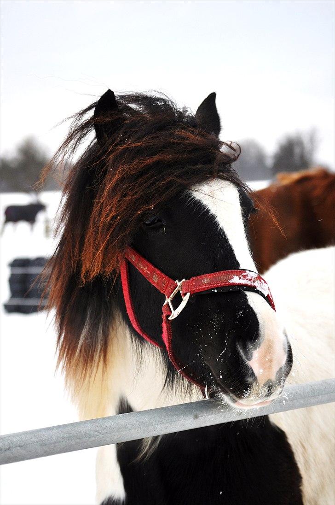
**How far away from the viewer does the red halter at pixel (186, 292) sit? In cm, please. A rough figure will do. Tell me briefly.**
The depth is 84 centimetres.

**Between point (81, 278) and point (221, 281), which is at greater depth? Tell me briefly.**
Point (81, 278) is the farther one.

**For this image, determine the depth of the metal buckle on halter at pixel (172, 296). In cm, please. A rough figure will do. Tell me briefly.**
Estimated at 85 centimetres.

**Let me know the depth of point (289, 400). In cm, please. A rough figure will do. Tell me briefly.**
Its depth is about 84 centimetres.

**Between point (293, 398) and the red halter at pixel (186, 292), what's the distance? In cm, please. A rough figure will do. Tell me briefly.**
Around 23 centimetres.

